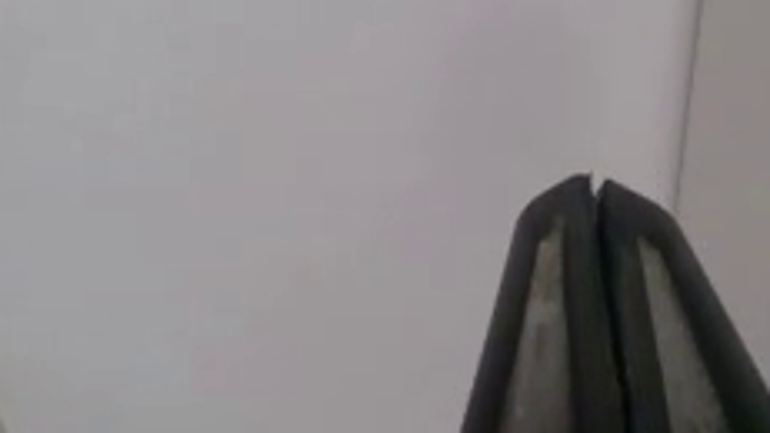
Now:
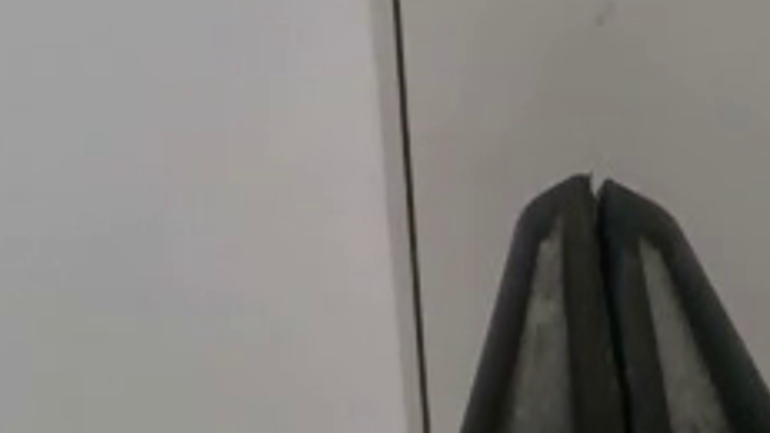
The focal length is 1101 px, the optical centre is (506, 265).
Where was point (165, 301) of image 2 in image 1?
[399, 343]
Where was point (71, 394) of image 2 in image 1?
out of view
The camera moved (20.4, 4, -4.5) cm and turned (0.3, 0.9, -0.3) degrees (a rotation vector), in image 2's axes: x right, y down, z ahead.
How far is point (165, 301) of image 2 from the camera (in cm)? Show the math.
Match in image 1: (399, 343)
Lens distortion: small
Without the rotation = (399, 343) rotated by (-0.3, -0.9, 0.3) degrees = (381, 348)
Parallax in x = 381 - 165 = 216 px
Pixels from centre = 381 - 506 = -125 px
Depth = (focal length · move right - pixels from centre · move ahead) / parallax = (1101 · 20.4 - (-125) · (-4.5)) / 216 = (22460.4 - 562.5) / 216 = 21897.9 / 216 = 101.4 cm
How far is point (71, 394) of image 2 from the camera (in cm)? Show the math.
Match in image 1: out of view, so can't triangulate
Depth ≈ 107.9 cm
